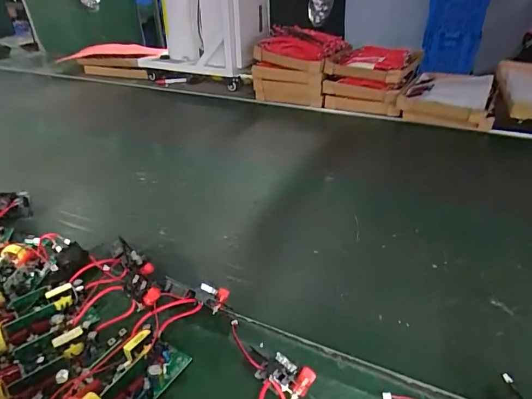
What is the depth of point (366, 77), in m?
1.075
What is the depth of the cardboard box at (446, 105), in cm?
107.2
